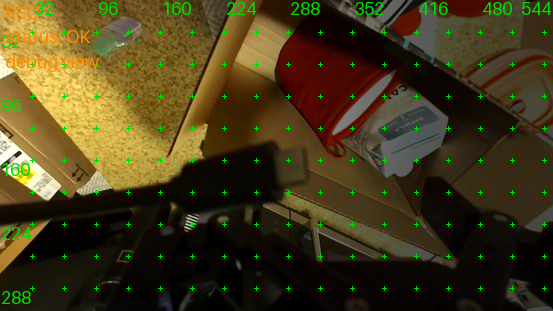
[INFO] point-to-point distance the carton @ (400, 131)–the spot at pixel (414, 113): 37 mm.
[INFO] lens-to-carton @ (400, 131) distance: 407 mm.
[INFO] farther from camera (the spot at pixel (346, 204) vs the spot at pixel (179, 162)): The spot at pixel (179, 162).
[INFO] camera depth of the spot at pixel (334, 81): 437 mm.
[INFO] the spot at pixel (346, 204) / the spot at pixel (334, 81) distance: 172 mm.
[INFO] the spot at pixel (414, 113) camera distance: 419 mm.
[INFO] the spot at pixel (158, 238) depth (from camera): 104 mm.
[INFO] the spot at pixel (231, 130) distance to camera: 354 mm.
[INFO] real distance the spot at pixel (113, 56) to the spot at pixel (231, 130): 329 mm.
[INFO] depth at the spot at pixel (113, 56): 543 mm.
